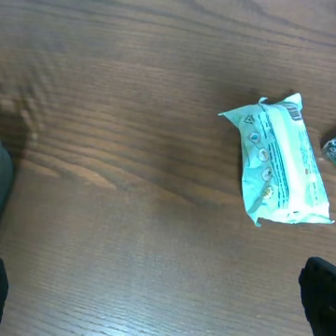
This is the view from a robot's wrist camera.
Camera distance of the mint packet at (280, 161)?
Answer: About 26.2 centimetres.
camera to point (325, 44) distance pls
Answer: About 33.4 centimetres.
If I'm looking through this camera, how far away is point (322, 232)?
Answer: About 27.8 centimetres.
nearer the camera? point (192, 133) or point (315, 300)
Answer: Point (315, 300).
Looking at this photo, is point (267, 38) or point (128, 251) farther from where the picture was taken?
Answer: Point (267, 38).
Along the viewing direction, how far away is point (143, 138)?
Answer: About 31.1 centimetres.
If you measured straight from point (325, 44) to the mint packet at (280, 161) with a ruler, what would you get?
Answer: About 16.5 centimetres.
